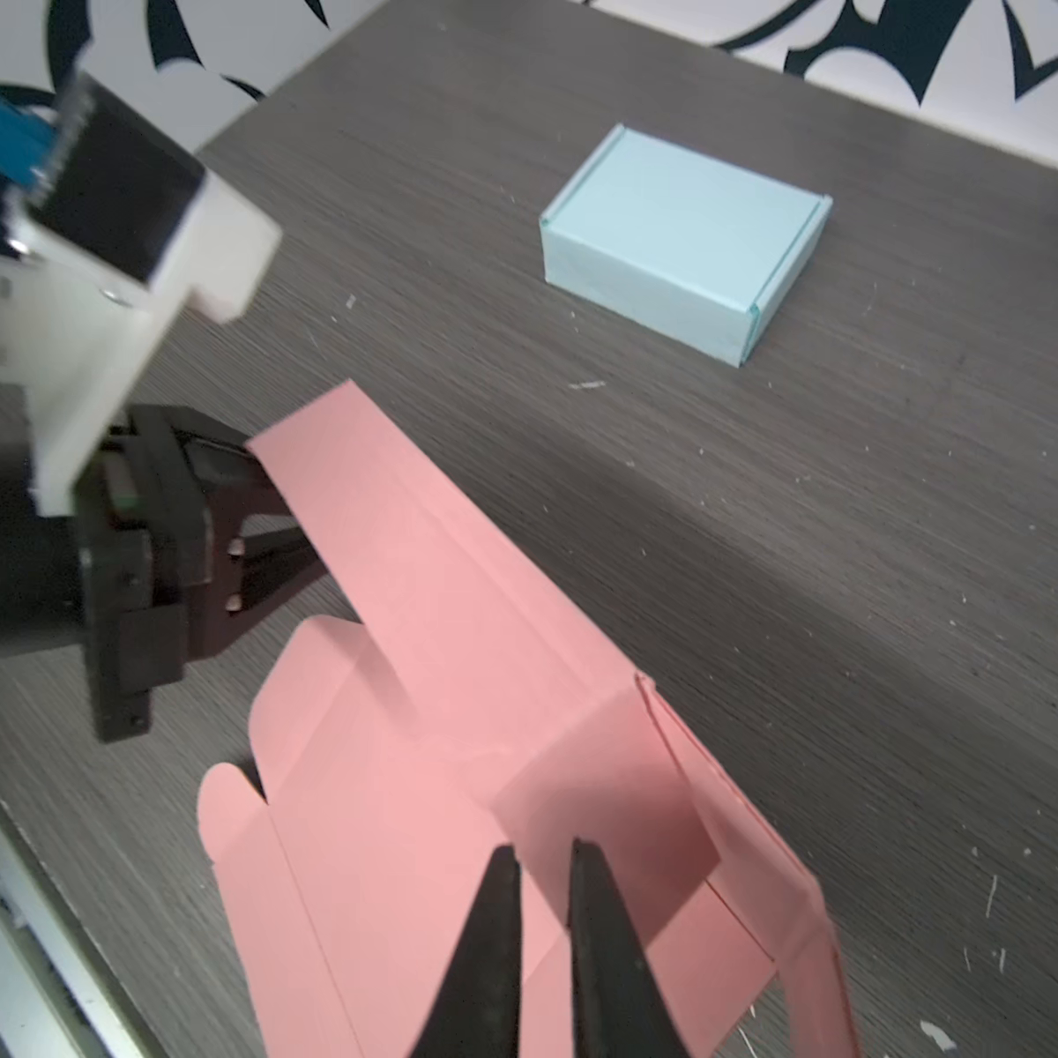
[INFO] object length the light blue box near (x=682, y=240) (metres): 0.16
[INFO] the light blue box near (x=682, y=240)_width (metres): 0.11
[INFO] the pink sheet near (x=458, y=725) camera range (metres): 0.12
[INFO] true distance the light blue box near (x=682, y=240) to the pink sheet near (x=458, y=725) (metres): 0.34
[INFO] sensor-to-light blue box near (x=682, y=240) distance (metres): 0.36
